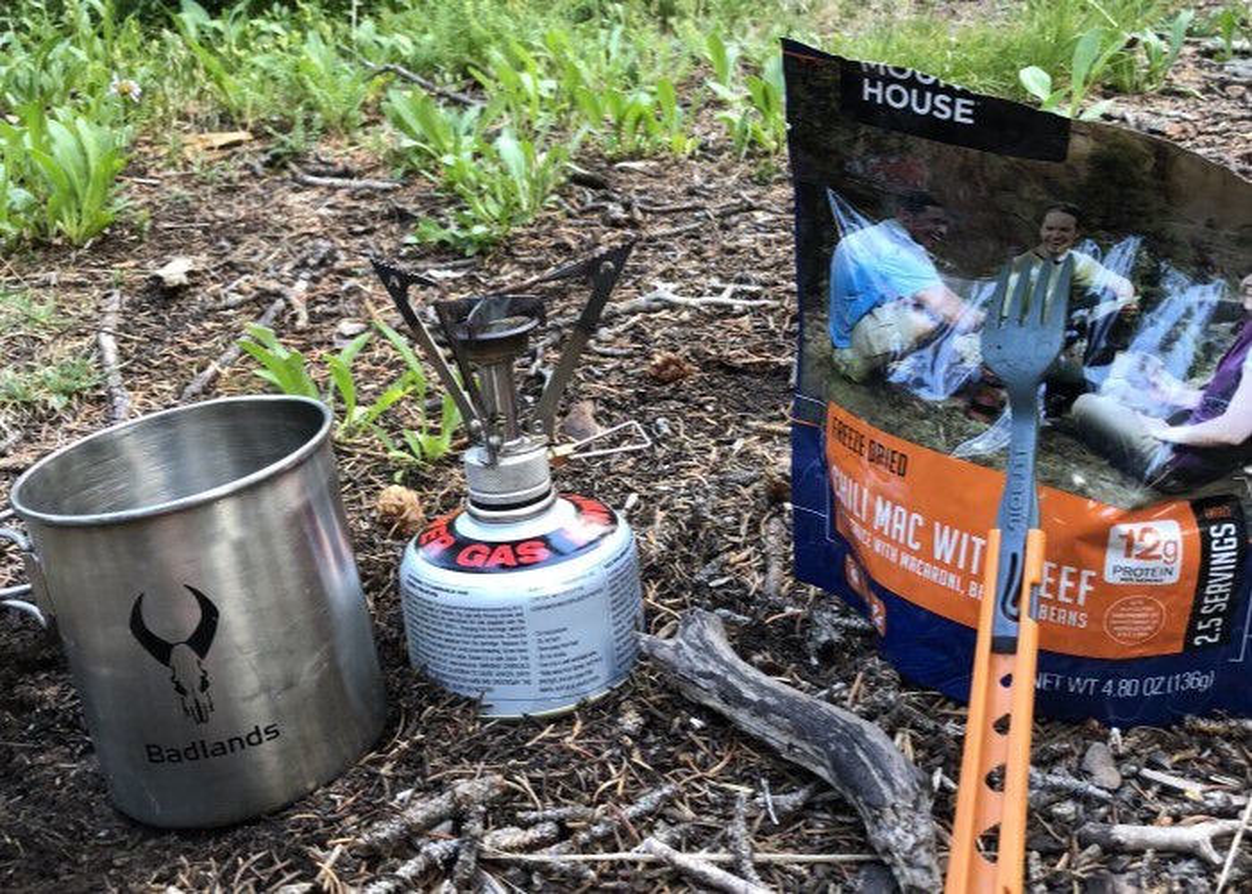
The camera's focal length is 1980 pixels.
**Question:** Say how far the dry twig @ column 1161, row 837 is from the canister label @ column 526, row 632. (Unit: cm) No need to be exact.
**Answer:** around 25 cm

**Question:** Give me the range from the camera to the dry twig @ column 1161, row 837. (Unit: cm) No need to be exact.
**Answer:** around 70 cm

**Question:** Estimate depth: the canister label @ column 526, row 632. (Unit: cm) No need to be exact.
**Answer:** around 76 cm

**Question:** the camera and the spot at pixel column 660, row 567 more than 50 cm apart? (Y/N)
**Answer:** Y

